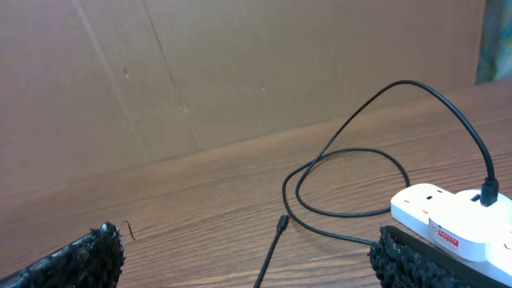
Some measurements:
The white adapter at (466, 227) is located 22.7 centimeters from the end effector's fingertips.
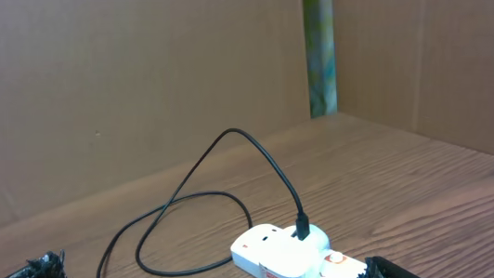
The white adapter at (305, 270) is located 19.9 centimeters from the end effector's fingertips.
